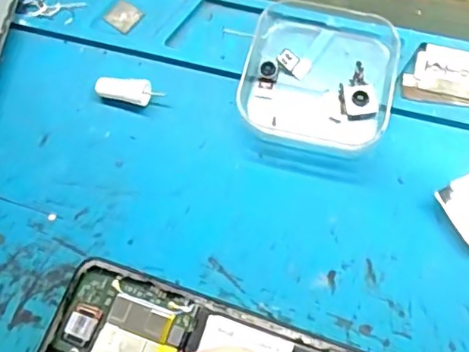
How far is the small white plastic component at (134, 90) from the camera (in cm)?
25.8
